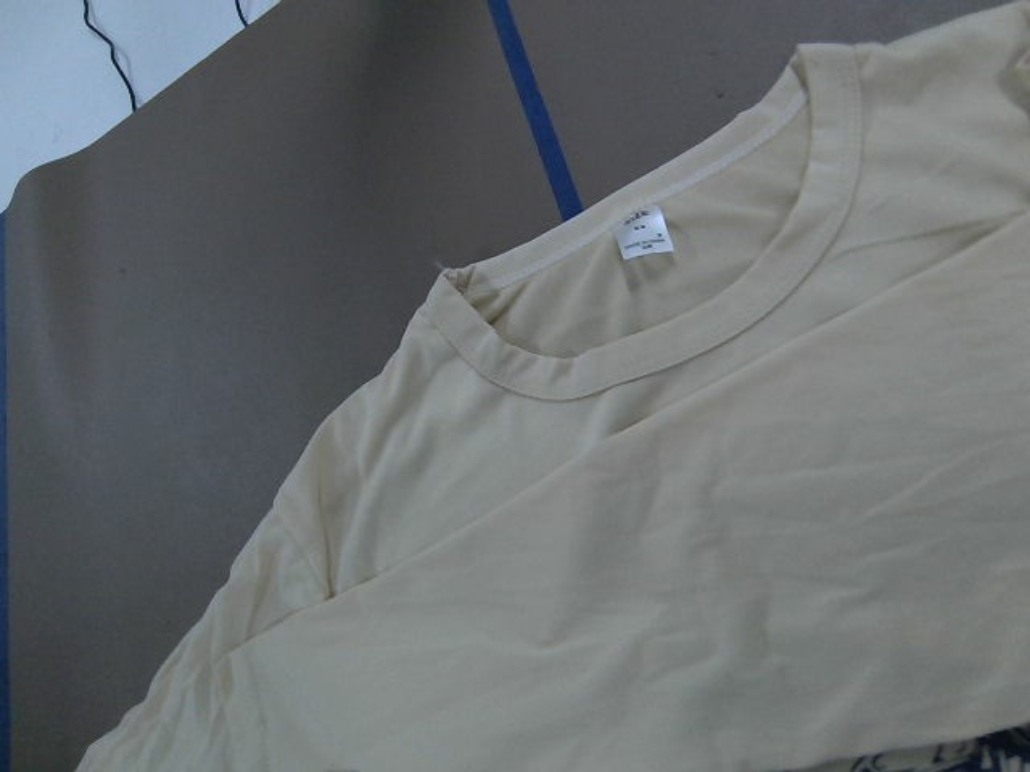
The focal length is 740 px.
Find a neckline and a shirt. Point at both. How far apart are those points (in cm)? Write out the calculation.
Neckline: at (816, 79), depth: about 28.4 cm
Shirt: at (660, 510), depth: about 27.3 cm
Difference in the image plane: about 17.4 cm
Depth difference = 28.4 - 27.3 = 1.1 cm
Total distance = sqrt(difference in the image plane^2 + depth difference^2) = sqrt(17.4^2 + 1.1^2) = 17.4 cm
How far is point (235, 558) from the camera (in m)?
0.359
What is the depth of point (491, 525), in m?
0.303
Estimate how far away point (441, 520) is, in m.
0.316
